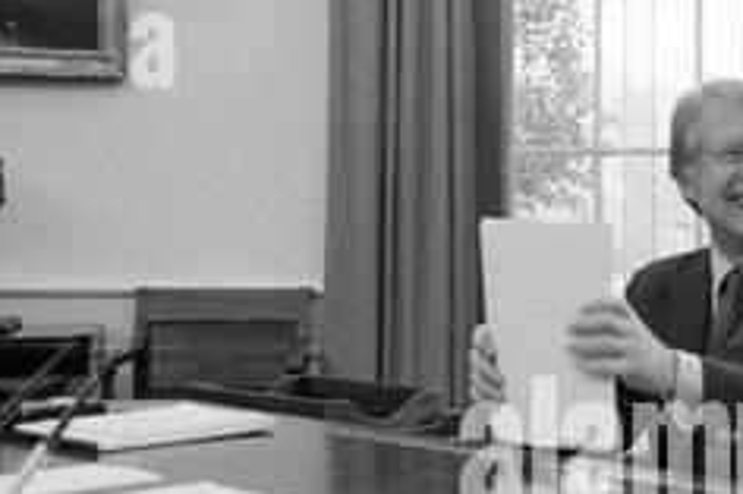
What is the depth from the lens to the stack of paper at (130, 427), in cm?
245.7
